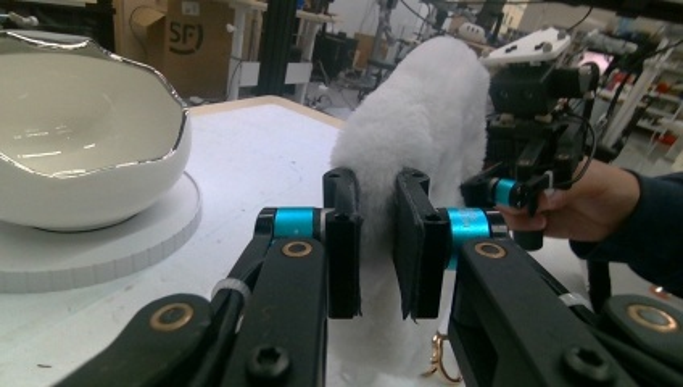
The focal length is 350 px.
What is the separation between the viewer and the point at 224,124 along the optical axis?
1.604 ft

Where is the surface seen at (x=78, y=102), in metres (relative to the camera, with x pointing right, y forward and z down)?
(-0.189, 0.249, -0.066)

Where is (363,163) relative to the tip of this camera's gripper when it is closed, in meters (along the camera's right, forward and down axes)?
(-0.003, 0.001, -0.017)

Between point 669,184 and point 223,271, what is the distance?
1.172 ft

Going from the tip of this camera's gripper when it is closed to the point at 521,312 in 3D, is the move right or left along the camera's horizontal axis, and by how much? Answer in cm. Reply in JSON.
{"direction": "right", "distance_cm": 1.9}

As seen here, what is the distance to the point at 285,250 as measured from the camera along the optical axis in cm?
7.2

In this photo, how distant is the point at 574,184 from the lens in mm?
264

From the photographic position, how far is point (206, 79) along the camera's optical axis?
101.42 inches

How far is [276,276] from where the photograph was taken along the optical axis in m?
0.065

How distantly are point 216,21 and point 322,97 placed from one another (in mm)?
1183

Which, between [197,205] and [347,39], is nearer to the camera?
[197,205]

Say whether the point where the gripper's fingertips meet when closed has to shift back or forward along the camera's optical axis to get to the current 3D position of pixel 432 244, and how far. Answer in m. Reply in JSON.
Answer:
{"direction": "back", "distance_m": 0.032}

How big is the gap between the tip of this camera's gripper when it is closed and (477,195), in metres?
0.158

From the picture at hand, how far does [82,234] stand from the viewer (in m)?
0.224

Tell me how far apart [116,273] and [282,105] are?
47.5cm

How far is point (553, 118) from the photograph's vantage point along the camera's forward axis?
254mm

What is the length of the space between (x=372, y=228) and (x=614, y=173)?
0.872 feet

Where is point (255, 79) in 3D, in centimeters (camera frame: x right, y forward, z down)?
(-58.2, 234.8, -76.6)

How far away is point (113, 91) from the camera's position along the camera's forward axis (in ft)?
0.838

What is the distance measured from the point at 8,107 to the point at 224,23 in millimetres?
2573

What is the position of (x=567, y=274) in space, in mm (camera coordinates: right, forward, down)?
(234, 359, 84)

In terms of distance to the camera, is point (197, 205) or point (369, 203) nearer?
point (369, 203)

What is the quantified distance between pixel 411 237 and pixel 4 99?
275 millimetres

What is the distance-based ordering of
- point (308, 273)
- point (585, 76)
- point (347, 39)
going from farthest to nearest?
point (347, 39)
point (585, 76)
point (308, 273)

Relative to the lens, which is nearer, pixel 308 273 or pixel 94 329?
pixel 308 273

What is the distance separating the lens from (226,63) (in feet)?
8.559

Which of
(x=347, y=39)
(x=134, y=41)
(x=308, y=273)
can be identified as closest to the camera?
(x=308, y=273)
